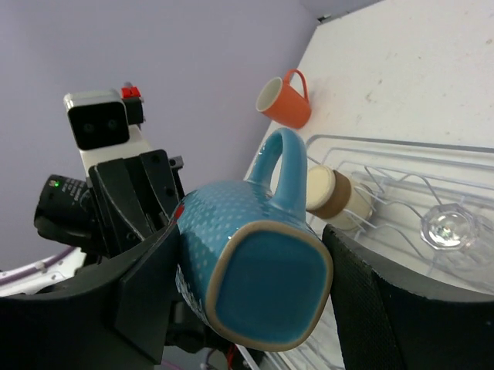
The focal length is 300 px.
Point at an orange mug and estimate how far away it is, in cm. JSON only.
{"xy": [280, 103], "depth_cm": 61.8}
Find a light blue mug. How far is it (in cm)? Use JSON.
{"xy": [255, 273], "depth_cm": 10.6}
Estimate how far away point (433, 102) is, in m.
0.434
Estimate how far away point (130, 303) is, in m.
0.088
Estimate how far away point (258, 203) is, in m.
0.123
